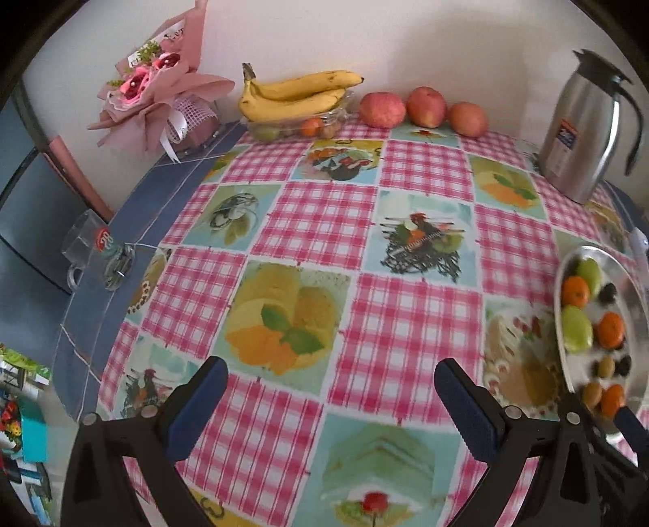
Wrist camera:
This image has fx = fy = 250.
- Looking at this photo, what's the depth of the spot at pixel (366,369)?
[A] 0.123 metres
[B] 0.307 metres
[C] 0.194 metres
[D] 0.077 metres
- [C]
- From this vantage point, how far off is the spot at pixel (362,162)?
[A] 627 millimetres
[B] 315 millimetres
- [B]
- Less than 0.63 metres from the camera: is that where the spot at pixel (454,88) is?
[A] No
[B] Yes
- [B]
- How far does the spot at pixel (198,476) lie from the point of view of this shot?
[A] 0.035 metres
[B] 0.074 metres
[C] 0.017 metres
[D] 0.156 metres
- [D]
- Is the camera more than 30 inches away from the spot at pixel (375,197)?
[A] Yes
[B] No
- [B]
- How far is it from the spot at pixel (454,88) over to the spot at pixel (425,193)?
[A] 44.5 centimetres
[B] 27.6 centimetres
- [B]
